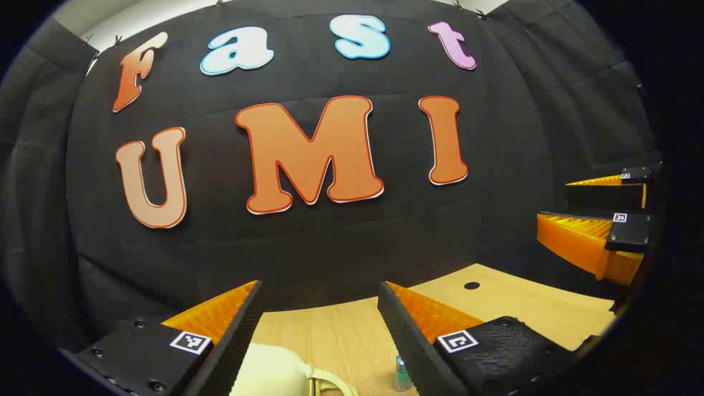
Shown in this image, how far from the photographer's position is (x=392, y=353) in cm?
42.9

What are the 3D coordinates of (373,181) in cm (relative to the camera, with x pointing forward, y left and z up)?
(67.0, -6.5, 5.4)

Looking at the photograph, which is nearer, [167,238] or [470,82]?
[167,238]

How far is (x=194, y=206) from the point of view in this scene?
0.573 meters

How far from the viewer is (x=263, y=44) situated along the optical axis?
0.541m

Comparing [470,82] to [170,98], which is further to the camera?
[470,82]

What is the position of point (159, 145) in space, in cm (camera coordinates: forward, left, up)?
(51.4, 59.7, 18.0)

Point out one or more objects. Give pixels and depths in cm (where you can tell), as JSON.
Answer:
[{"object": "wooden table", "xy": [328, 339], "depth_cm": 52.3}, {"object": "small teal bottle", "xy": [402, 374]}, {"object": "small cream suitcase", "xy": [264, 394]}, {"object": "black cloth wall", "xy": [321, 238], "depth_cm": 67.8}]

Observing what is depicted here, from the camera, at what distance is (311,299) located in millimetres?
704

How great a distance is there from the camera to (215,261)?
60.6 centimetres

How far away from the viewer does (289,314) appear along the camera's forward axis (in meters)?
0.673

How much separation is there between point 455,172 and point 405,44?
0.581 m

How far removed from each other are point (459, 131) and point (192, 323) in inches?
34.50

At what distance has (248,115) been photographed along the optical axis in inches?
22.54

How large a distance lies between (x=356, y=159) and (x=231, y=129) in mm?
381

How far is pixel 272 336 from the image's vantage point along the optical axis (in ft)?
1.765

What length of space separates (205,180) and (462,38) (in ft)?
4.072
